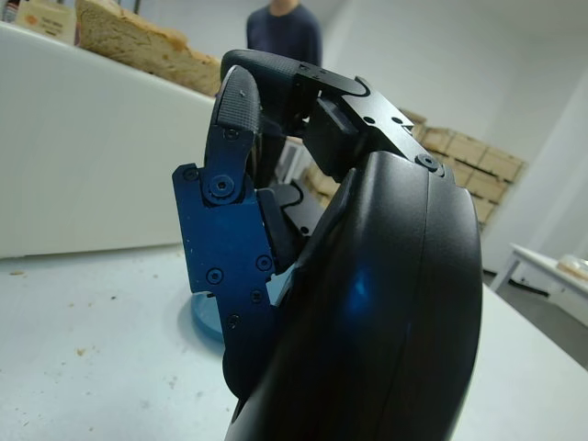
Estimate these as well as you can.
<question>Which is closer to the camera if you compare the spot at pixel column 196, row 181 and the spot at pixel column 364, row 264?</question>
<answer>the spot at pixel column 364, row 264</answer>
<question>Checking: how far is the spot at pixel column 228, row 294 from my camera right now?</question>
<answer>about 78 millimetres</answer>
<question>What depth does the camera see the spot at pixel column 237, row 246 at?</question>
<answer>about 79 millimetres</answer>
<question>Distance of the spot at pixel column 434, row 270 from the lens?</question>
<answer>about 63 millimetres</answer>
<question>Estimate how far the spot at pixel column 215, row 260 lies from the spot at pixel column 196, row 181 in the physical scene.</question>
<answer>about 24 millimetres</answer>
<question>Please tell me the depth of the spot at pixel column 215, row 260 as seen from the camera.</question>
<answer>about 78 millimetres</answer>
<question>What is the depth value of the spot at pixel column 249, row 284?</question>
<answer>about 78 millimetres</answer>
